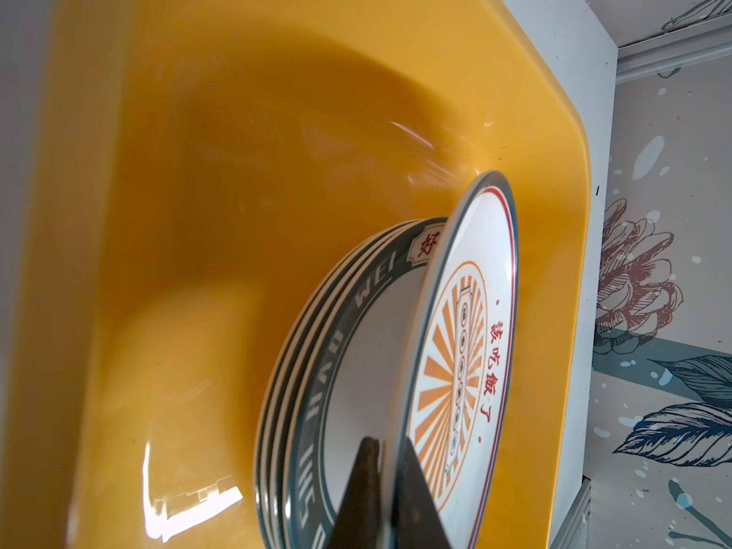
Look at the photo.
What's the range from the camera to point (318, 419), in metres? -> 0.115
How far off is point (394, 449) from whoever took this picture, in metres? -> 0.079
Please report the distance between the lens and point (703, 68). (Unit: metres) -> 0.438
What is the direct line distance between point (653, 266) and point (703, 68), in metres? -> 0.281
